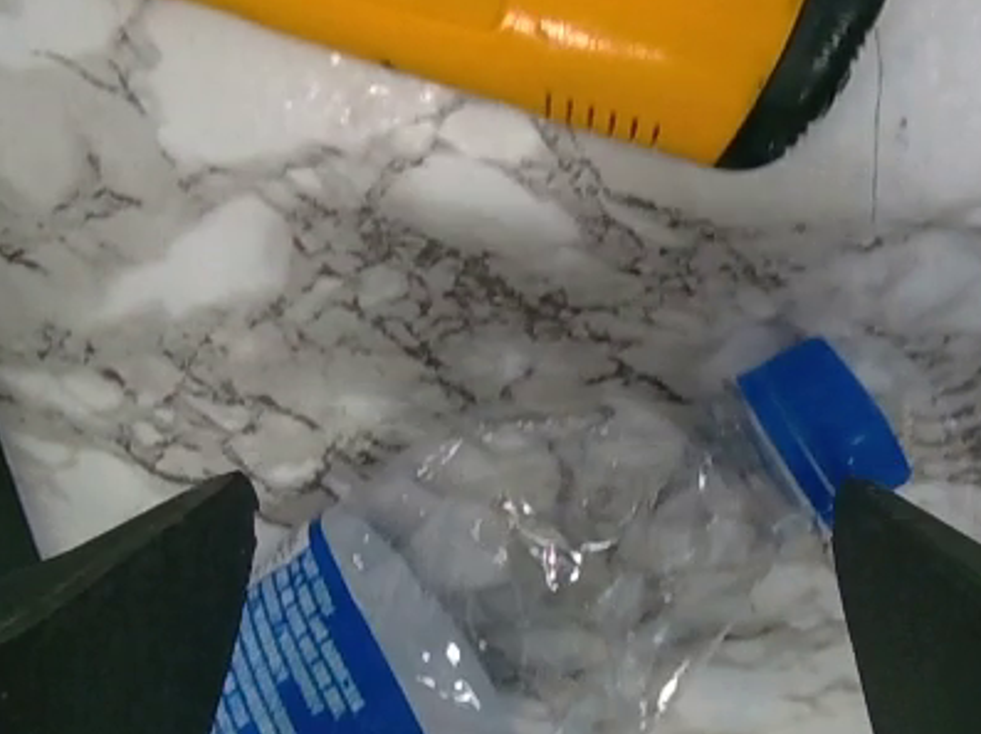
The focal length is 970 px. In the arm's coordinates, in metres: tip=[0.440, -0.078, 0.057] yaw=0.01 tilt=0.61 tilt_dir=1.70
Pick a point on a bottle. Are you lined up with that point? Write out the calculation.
Bottle: at (510, 564)
Going straight down, the gripper lands at: (567, 422)
Error right in the picture ≈ -0.011 m
Error up in the picture ≈ -0.031 m
Picture right, in the arm's axes = (cos(yaw), sin(yaw)) = (cos(0.01), sin(0.01)) = (1.000, 0.010)
Picture up, in the arm's axes = (-sin(yaw), cos(yaw)) = (-0.010, 1.000)
Move = error right × picture right + error up × picture up = -0.011 × (1.000, 0.010) + (-0.031) × (-0.010, 1.000) = (-0.011, -0.031) m
Goal = tip + move = (0.440, -0.078) + (-0.011, -0.031) = (0.429, -0.109) m
Length of the move = √((-0.011)² + (-0.031)²) = 0.033 m
Lined up (within 0.02 m)? 0.033 ≥ 0.02, so no
